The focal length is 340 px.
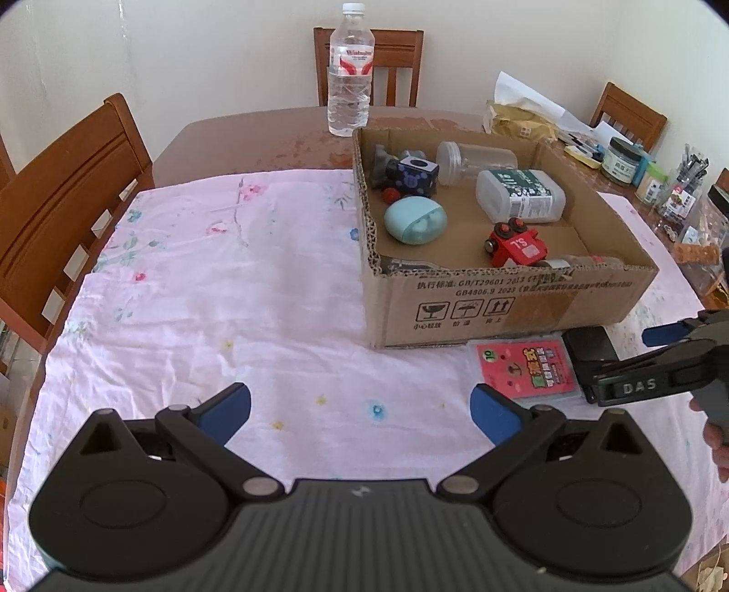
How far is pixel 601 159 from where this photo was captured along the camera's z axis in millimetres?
522

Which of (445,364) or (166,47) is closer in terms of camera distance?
(445,364)

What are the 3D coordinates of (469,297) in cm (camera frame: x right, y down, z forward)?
(6.7, -0.5, 20.4)

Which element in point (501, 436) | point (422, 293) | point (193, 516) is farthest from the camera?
point (422, 293)

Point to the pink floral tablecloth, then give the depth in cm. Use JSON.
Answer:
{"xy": [205, 283], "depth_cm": 27.5}

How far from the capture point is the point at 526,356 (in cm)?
23.0

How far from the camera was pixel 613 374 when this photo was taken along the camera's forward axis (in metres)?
0.158

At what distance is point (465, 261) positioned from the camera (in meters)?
0.281

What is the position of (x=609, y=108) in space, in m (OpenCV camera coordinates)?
(1.101, -0.875, 1.003)

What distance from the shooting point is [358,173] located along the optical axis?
27.0 cm

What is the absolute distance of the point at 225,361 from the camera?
0.228 metres

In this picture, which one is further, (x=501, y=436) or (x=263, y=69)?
(x=263, y=69)

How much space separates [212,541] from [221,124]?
0.675 meters

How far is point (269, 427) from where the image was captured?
0.658ft

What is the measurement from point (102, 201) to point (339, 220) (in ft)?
1.260

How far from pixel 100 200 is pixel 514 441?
0.569 m

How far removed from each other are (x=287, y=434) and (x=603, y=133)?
157.6 centimetres

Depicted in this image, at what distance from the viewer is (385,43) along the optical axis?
3.028ft
